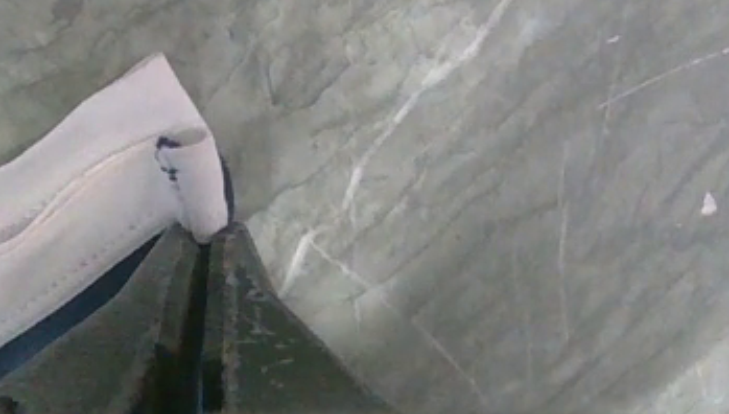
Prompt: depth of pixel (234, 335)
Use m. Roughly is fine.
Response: 0.09m

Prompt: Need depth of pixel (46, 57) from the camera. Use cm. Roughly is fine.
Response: 13cm

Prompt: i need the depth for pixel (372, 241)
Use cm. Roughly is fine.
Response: 17cm

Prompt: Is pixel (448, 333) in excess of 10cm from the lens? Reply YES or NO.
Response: YES

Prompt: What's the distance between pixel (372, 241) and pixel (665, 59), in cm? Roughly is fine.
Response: 7cm

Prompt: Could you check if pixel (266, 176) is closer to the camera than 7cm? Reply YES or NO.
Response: NO

